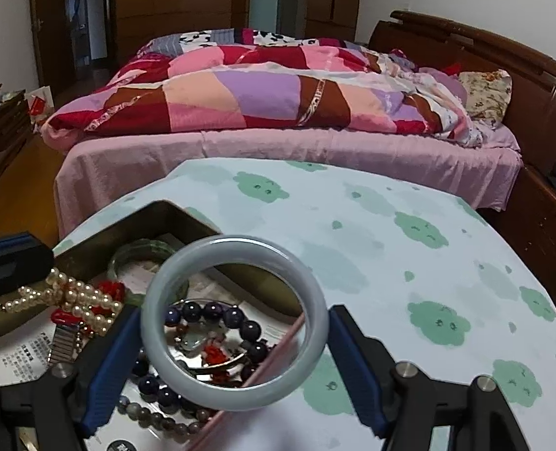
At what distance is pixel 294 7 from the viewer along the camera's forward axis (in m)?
2.709

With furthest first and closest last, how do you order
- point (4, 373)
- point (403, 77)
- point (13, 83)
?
point (13, 83) → point (403, 77) → point (4, 373)

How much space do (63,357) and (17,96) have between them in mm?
2199

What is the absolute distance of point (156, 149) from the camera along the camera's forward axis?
28.43 inches

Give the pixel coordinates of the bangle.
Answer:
(311, 313)

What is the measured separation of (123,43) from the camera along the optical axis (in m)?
2.391

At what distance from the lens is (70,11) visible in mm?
2431

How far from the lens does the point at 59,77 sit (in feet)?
8.286

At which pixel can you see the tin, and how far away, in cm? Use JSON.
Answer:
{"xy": [162, 210], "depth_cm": 23.3}

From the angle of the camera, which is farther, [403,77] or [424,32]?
[424,32]

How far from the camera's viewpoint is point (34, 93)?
1.899 meters

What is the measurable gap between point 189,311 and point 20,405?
5.39 inches

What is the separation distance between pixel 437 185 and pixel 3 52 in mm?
3168

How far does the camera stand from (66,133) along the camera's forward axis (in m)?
0.679

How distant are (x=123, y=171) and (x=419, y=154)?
3.084 ft

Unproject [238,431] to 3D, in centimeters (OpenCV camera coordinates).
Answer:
(-1.9, 12.3, 15.0)

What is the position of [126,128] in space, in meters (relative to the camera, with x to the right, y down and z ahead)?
(-0.399, -0.268, 0.713)

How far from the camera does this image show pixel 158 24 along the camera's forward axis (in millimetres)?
2381

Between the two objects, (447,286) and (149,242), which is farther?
(447,286)
